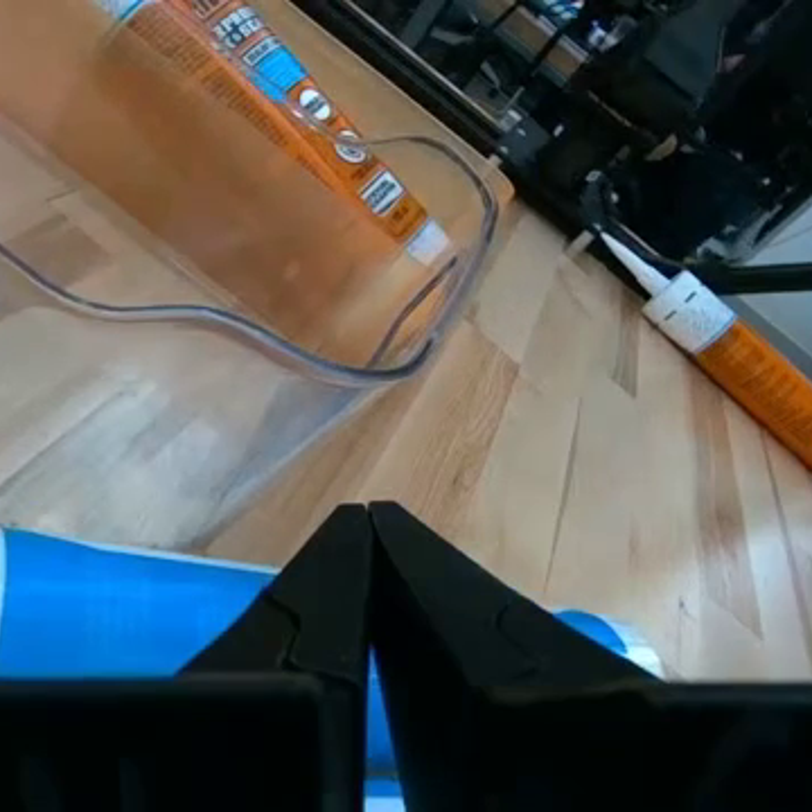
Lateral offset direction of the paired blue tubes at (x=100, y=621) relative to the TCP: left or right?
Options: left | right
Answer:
left
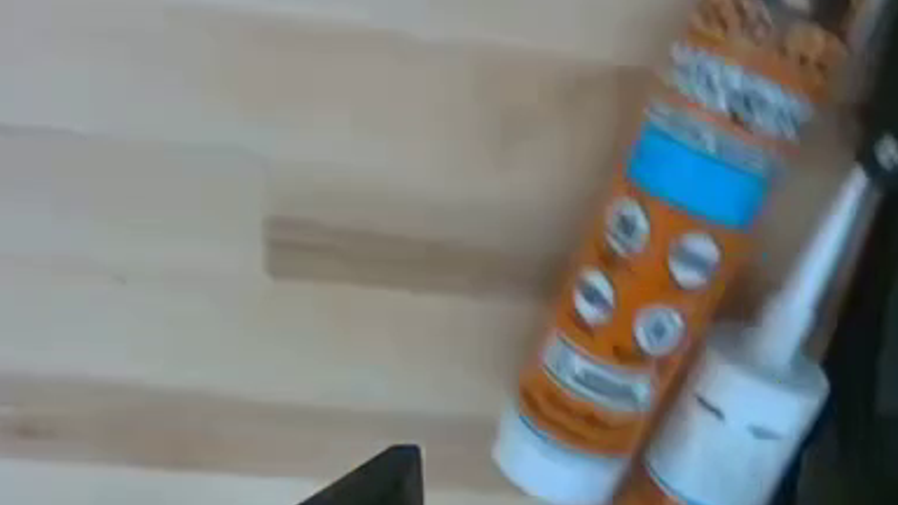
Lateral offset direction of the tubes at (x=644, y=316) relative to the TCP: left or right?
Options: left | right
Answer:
right
